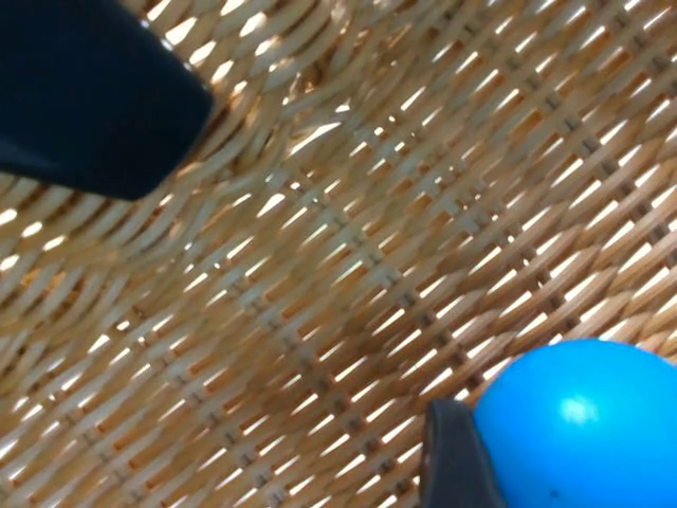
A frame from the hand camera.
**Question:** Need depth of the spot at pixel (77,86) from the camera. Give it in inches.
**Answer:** 3.3in

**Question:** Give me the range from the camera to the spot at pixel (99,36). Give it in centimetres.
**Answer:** 8.0cm

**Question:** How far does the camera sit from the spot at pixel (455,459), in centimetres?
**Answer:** 9.3cm

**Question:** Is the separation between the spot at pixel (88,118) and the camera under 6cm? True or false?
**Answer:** false

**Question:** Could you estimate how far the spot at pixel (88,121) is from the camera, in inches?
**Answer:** 3.4in

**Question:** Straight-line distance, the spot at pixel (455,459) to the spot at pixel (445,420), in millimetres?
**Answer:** 13mm

